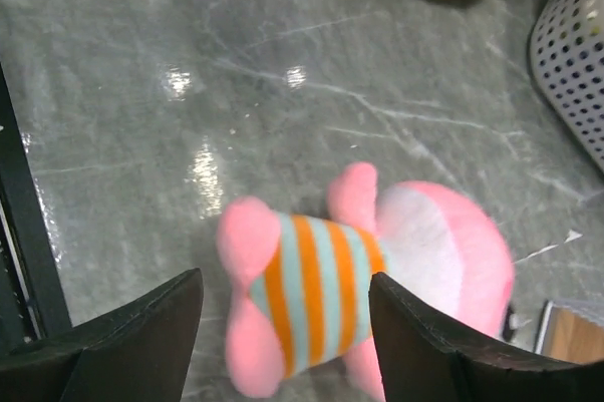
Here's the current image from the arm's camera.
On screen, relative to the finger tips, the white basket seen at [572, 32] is higher.
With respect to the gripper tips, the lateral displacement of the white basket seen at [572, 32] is 22 centimeters to the right.
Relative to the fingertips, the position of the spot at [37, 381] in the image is lower.
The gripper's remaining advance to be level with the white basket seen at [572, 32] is 24 centimeters.
